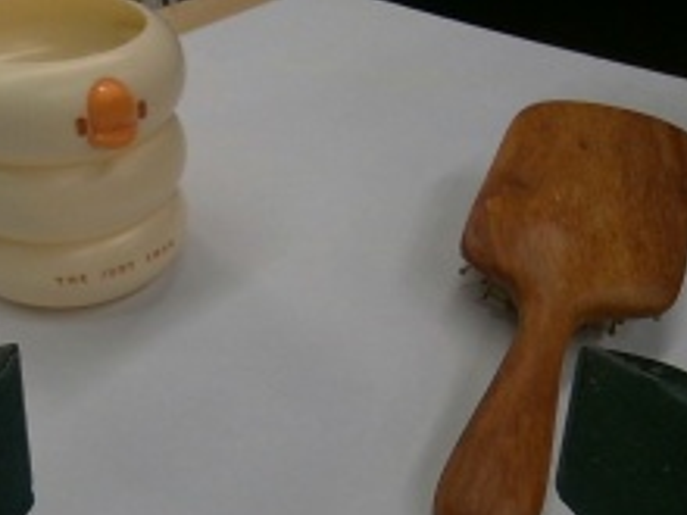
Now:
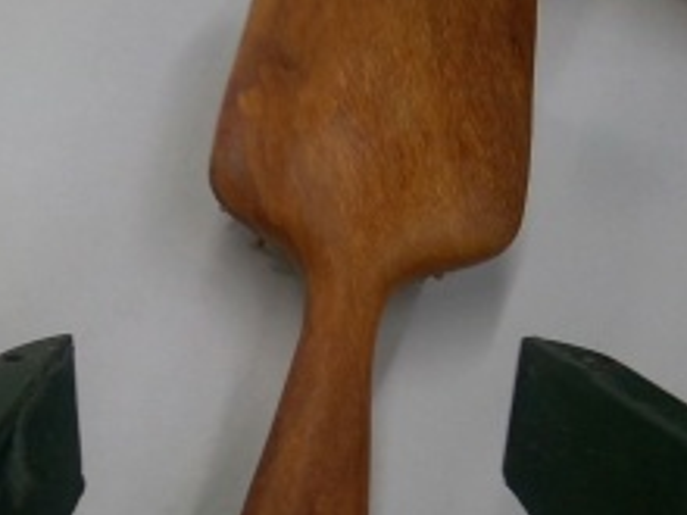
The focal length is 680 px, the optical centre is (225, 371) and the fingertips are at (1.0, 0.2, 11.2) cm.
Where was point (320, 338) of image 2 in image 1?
[529, 335]
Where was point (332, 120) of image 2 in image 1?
[549, 217]
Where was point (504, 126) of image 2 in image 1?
[669, 238]
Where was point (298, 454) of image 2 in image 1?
[511, 391]
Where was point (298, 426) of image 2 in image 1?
[511, 378]
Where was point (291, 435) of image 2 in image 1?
[507, 382]
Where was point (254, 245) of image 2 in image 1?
[479, 299]
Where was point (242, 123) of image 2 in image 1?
[487, 215]
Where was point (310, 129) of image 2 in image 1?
[534, 221]
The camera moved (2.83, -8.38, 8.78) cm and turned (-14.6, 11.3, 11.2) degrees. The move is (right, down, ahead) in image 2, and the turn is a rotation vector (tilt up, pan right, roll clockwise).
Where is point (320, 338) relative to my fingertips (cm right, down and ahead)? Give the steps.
Same point in image 1: (529, 335)
Lens distortion: small
Without the rotation = (529, 335) rotated by (14.6, -11.3, -11.2) degrees = (362, 117)
Disparity in y = 117 - 338 = -221 px
Pixels from centre = 117 - 371 = -254 px
Depth = (focal length * move down - pixels from centre * move ahead) / disparity = (680 * (-8.38) - (-254) * 8.78) / (-221) = (-5698.4 - (-2230.12)) / (-221) = -3468.28 / (-221) = 15.7 cm
Right of the camera = (x - centre x) * depth / focal length = (320 - 225) * 15.7 / 680 = 2.2 cm
Down from the camera = (y - centre y) * depth / focal length = (338 - 371) * 15.7 / 680 = -0.8 cm
Offset = (right, down, depth) - fingertips = (2.2, -0.8, 15.7) - (1.0, 0.2, 11.2) = (1.2, -1.0, 4.5) cm
Would the fingertips close on that exact spot? no
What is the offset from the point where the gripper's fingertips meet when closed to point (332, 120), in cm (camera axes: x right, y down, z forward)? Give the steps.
Same point in image 1: (549, 217)
Lens distortion: small
Without the rotation = (549, 217) rotated by (14.6, -11.3, -11.2) degrees = (368, -14)
Disparity in y = -14 - 120 = -134 px
Pixels from centre = -14 - 371 = -385 px
Depth = (focal length * move down - pixels from centre * move ahead) / disparity = (680 * (-8.38) - (-385) * 8.78) / (-134) = (-5698.4 - (-3380.3)) / (-134) = -2318.1 / (-134) = 17.3 cm
Right of the camera = (x - centre x) * depth / focal length = (332 - 225) * 17.3 / 680 = 2.7 cm
Down from the camera = (y - centre y) * depth / focal length = (120 - 371) * 17.3 / 680 = -6.4 cm
Offset = (right, down, depth) - fingertips = (2.7, -6.4, 17.3) - (1.0, 0.2, 11.2) = (1.7, -6.6, 6.1) cm
Would the fingertips close on that exact spot? no
